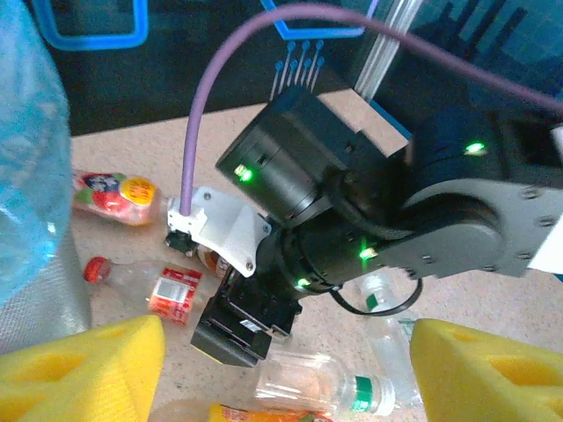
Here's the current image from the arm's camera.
How far is the fingertip position from the fruit-label bottle? Measure in mm.
=> The fingertips are 394 millimeters from the fruit-label bottle.
